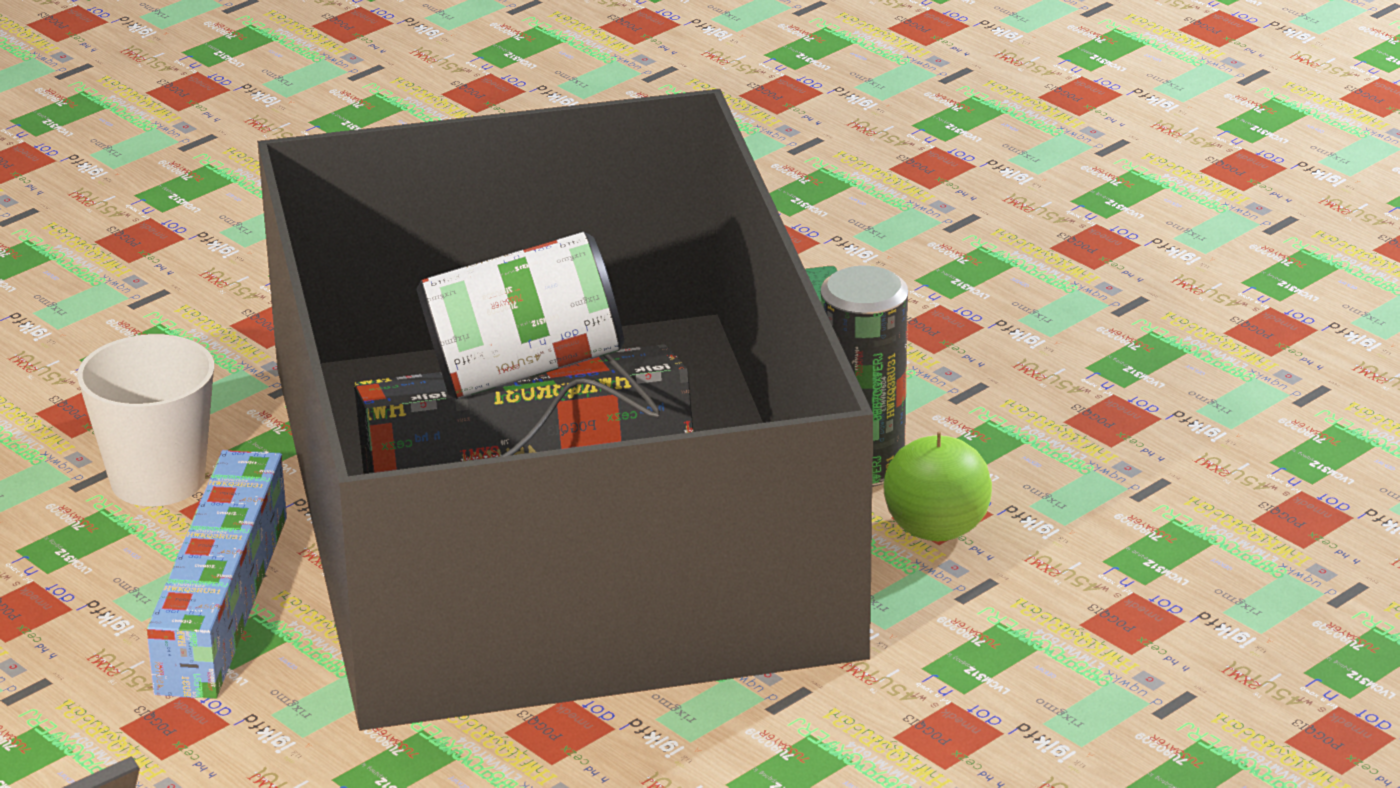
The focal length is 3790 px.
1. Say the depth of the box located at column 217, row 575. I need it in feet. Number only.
7.2
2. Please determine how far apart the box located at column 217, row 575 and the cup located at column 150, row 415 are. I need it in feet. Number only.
0.5
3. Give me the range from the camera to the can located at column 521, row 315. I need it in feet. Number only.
7.3
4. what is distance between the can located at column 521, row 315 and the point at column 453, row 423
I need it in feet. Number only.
0.3
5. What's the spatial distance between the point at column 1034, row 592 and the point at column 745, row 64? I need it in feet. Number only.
2.3
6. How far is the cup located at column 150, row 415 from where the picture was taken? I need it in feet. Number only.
7.6
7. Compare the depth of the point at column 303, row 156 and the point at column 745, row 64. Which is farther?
point at column 745, row 64
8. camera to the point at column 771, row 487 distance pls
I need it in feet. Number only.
7.0
